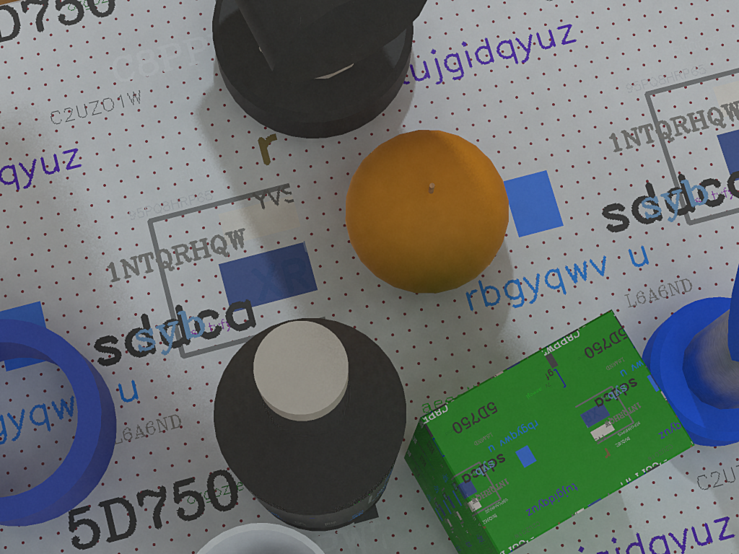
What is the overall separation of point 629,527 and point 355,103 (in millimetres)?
261

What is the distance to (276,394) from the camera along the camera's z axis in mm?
456

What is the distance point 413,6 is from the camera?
682 millimetres

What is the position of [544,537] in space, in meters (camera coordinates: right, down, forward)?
(0.090, 0.134, 0.744)

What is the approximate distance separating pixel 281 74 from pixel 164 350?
170 millimetres

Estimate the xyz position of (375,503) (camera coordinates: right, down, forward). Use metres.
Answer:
(0.003, 0.116, 0.742)

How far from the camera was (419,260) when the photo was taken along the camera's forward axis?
708 millimetres

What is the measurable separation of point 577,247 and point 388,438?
25.7 cm

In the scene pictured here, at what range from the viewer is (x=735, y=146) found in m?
0.791

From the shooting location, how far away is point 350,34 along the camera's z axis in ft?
2.218

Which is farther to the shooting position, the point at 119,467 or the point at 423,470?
the point at 119,467

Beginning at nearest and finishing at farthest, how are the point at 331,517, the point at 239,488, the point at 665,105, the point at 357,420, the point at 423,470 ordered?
the point at 357,420 → the point at 331,517 → the point at 423,470 → the point at 239,488 → the point at 665,105

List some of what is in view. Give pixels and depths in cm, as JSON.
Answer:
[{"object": "box", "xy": [544, 439], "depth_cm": 58.0}]

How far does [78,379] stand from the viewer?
2.330 ft

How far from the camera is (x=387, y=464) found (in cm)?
56.3

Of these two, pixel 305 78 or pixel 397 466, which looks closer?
pixel 305 78

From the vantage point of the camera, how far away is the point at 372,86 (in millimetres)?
759

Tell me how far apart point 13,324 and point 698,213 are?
0.364 metres
